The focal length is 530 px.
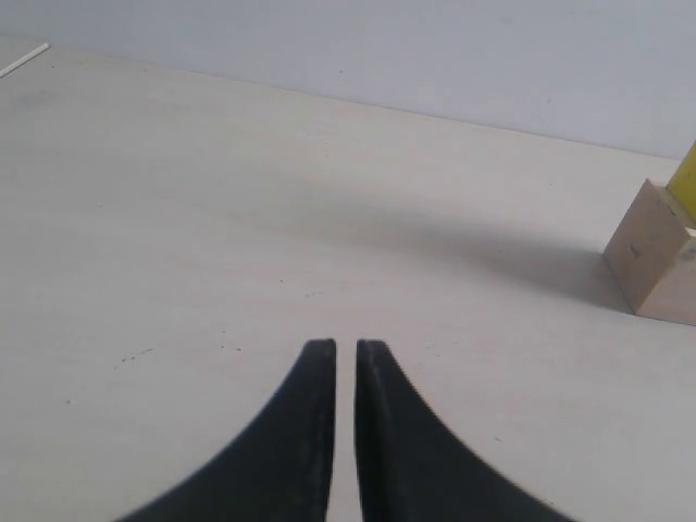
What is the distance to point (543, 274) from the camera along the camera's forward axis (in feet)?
1.446

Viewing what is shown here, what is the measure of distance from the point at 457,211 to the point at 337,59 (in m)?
0.255

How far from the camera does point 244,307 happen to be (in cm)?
35.6

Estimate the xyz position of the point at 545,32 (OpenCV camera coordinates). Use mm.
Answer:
(219, -225, 594)

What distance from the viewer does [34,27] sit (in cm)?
63.7

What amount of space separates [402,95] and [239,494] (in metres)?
0.628

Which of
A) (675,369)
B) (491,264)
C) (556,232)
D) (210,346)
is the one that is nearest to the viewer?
(210,346)

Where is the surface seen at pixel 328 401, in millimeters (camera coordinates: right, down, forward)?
(-3, 29, 93)

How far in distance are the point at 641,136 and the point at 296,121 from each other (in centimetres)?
42.2

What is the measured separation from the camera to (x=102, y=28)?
63.1cm

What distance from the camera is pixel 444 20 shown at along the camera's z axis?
1.951ft

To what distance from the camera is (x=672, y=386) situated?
1.195 feet

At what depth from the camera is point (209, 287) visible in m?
0.365

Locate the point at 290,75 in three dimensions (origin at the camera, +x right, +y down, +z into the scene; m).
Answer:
(-0.066, -0.194, 0.647)

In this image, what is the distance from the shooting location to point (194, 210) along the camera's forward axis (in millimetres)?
431

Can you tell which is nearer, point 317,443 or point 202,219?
point 317,443

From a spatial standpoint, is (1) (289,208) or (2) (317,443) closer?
(2) (317,443)

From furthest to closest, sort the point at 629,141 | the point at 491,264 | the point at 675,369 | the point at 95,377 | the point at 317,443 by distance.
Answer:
the point at 629,141, the point at 491,264, the point at 675,369, the point at 95,377, the point at 317,443

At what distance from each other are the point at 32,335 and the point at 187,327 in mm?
85

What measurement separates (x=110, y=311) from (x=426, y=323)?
0.677 feet

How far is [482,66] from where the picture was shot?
624mm

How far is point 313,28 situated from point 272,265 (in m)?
0.338
